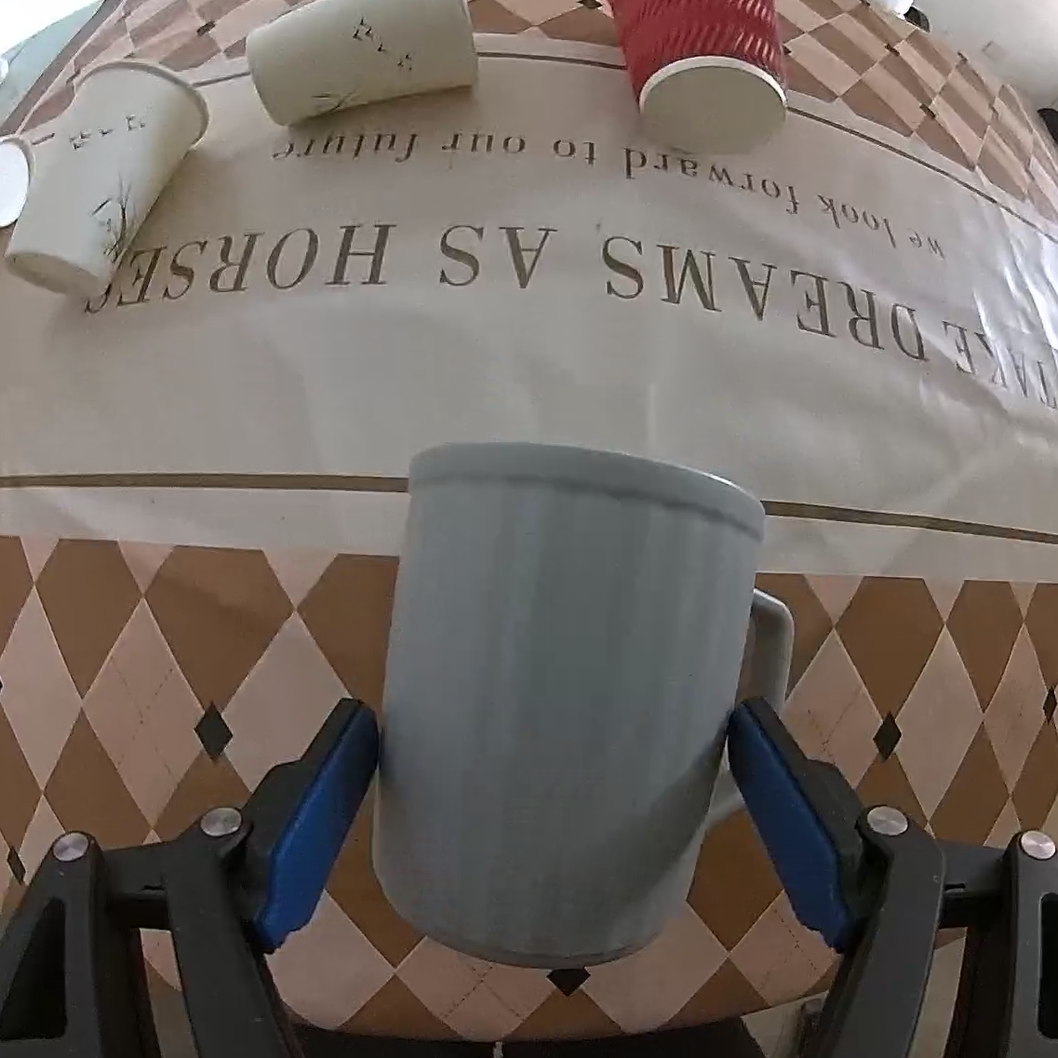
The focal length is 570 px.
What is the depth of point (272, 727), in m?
0.164
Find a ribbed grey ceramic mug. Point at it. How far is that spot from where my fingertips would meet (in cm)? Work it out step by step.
Where the fingertips would meet: at (548, 702), depth ≈ 13.1 cm
Ribbed grey ceramic mug: at (574, 595), depth ≈ 9.5 cm
Ahead = object depth - fingertip depth = 9.5 - 13.1 = -3.6 cm
Right of the fingertips ≈ 0.4 cm
Down from the fingertips ≈ -2.8 cm
Total distance = sqrt(ahead^2 + right^2 + down^2) = sqrt((-3.6)^2 + 0.4^2 + (-2.8)^2) = 4.6 cm
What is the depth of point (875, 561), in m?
0.194
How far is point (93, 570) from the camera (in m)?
0.161
